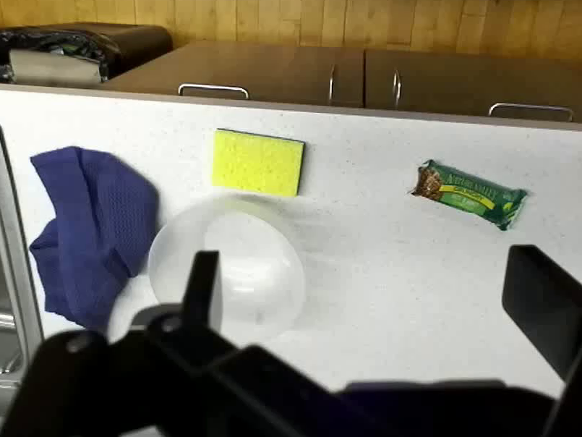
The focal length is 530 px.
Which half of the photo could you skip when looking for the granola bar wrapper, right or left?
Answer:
left
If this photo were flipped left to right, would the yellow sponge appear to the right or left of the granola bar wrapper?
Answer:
right
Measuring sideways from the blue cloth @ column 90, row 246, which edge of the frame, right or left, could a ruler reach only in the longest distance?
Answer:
right
